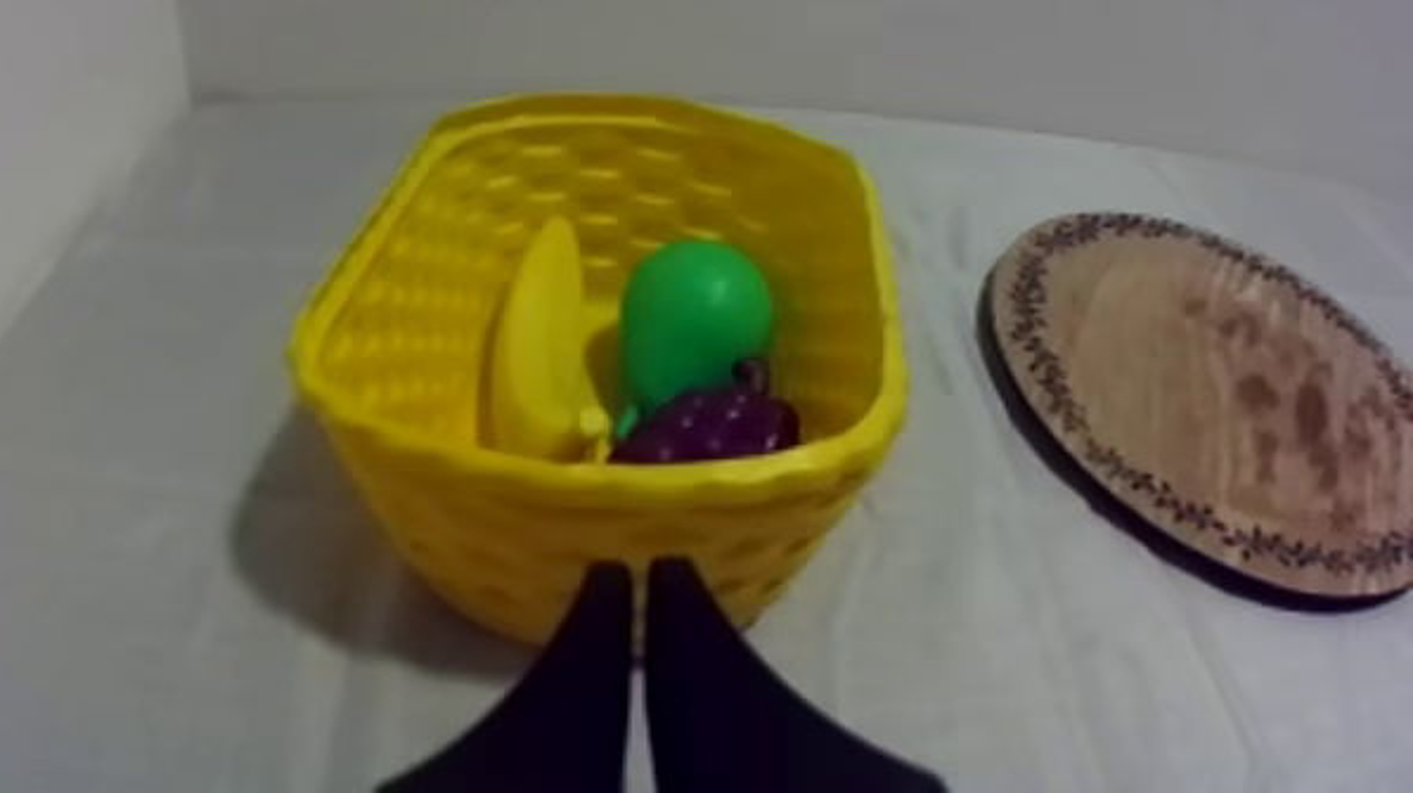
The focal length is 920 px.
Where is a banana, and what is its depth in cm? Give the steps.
Pixel: (540, 346)
Edges: (493, 339), (588, 339)
Span in the image = 588 − 493 = 95 px
Actual span ≈ 4.0 cm
Depth = focal length × actual span ÷ span in the image = 920 × 4.0 ÷ 95 = 38.7 cm
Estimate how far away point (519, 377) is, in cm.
34.7
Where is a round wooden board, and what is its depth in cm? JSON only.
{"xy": [1222, 396], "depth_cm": 40.0}
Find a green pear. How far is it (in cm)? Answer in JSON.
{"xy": [699, 318], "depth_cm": 36.5}
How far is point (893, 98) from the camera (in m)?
0.641
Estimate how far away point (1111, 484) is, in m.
0.351
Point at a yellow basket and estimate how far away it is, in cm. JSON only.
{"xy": [533, 529], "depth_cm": 23.3}
